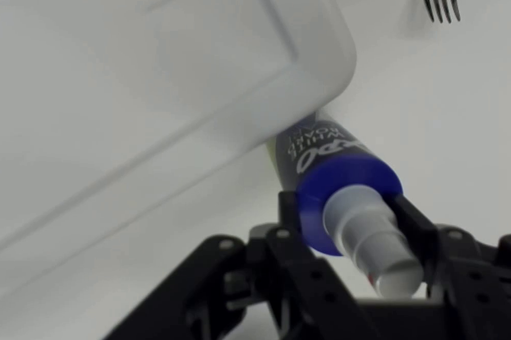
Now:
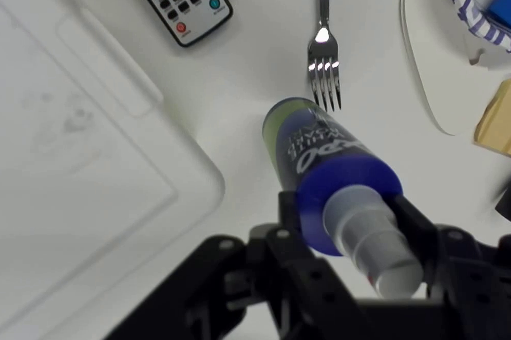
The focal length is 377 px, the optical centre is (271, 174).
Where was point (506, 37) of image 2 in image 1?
out of view
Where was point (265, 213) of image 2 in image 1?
hidden
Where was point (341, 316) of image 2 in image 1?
on the gripper
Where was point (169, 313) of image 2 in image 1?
on the gripper
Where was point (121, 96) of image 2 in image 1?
out of view
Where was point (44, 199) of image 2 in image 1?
[105, 45]
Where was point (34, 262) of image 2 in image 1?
[73, 144]
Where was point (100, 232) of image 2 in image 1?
[178, 108]
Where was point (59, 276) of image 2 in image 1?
[108, 169]
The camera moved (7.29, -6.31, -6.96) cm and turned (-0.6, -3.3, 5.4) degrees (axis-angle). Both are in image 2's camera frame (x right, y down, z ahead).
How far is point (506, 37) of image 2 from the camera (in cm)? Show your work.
Same point in image 1: out of view, so can't triangulate
Depth by eye ≈ 29.4 cm
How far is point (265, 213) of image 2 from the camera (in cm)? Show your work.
Same point in image 1: hidden, so can't triangulate
Depth by eye ≈ 36.4 cm
